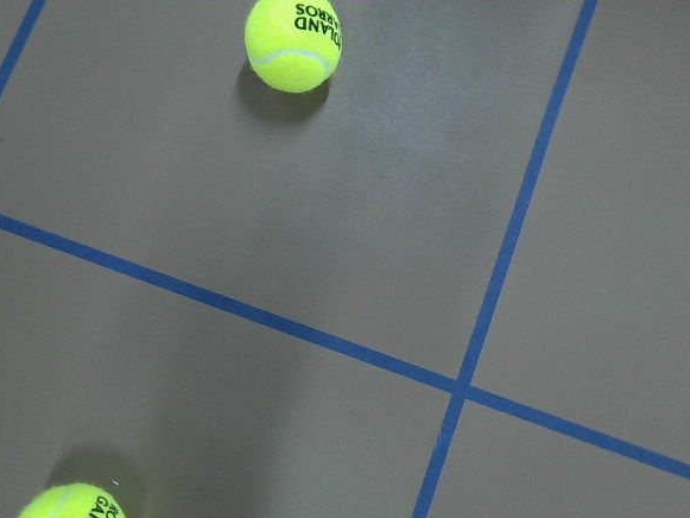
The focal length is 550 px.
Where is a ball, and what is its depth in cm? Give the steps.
Position in the image: (292, 38)
Endpoints: (246, 46), (341, 46)
Span in the image = 341 - 246 = 95 px
True span ≈ 6.4 cm
Depth = focal length * true span / span in the image = 550 * 6.4 / 95 = 37.1 cm
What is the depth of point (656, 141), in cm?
41.5
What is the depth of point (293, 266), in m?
0.40
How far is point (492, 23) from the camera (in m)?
0.42
